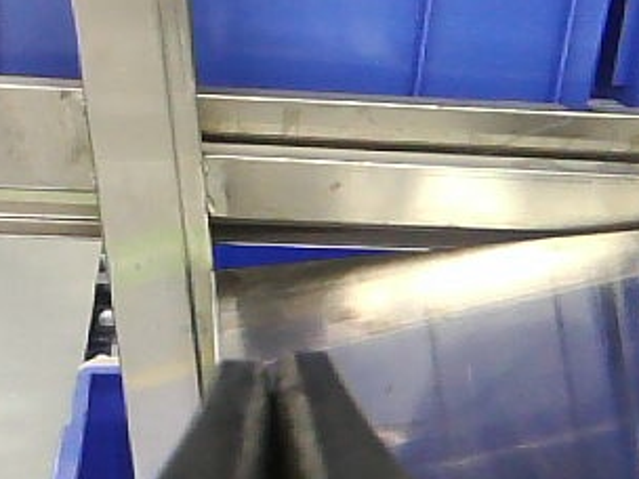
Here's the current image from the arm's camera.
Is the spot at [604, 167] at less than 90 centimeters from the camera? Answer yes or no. yes
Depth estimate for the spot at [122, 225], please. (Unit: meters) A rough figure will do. 0.61 meters
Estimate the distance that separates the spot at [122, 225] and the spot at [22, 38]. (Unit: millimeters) 159 millimeters
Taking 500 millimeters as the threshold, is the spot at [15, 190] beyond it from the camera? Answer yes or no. yes
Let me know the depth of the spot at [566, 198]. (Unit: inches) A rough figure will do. 26 inches
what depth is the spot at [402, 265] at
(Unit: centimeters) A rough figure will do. 62 centimeters
